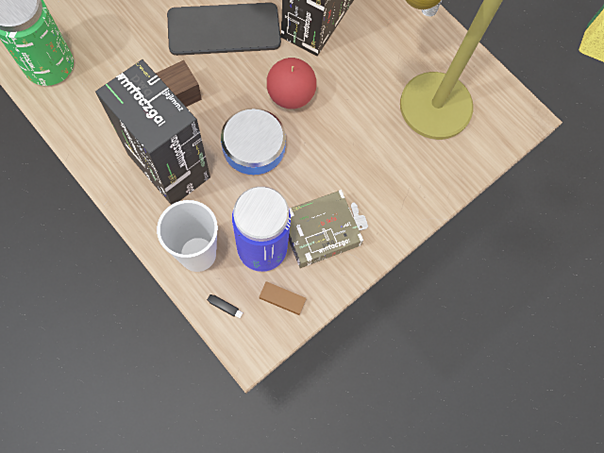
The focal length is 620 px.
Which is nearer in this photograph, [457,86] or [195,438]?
[457,86]

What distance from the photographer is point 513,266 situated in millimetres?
1527

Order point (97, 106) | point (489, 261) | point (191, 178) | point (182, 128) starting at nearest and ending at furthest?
point (182, 128) → point (191, 178) → point (97, 106) → point (489, 261)

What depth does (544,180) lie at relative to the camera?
5.254 feet

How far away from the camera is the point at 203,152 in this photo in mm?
737

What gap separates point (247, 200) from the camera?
25.80 inches

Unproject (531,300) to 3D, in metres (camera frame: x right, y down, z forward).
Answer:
(0.560, 0.181, 1.503)

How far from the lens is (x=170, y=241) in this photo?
0.724 metres

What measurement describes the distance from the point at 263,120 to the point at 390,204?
201mm

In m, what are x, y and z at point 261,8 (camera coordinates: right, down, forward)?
(-0.058, -0.316, 0.892)

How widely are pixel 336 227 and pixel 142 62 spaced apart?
0.302 m

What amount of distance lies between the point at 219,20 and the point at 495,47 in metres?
1.082

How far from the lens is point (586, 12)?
176.8 centimetres

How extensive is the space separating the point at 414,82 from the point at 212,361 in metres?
0.839

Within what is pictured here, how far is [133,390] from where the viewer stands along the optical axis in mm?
1389

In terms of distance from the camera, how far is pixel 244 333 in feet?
2.488

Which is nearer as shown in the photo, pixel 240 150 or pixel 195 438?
pixel 240 150

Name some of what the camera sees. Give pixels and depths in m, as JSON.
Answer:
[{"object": "box", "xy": [323, 229], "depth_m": 0.775}, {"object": "jar", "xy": [261, 227], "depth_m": 0.647}, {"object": "cup", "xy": [189, 234], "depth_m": 0.770}, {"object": "block", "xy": [282, 298], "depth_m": 0.762}]
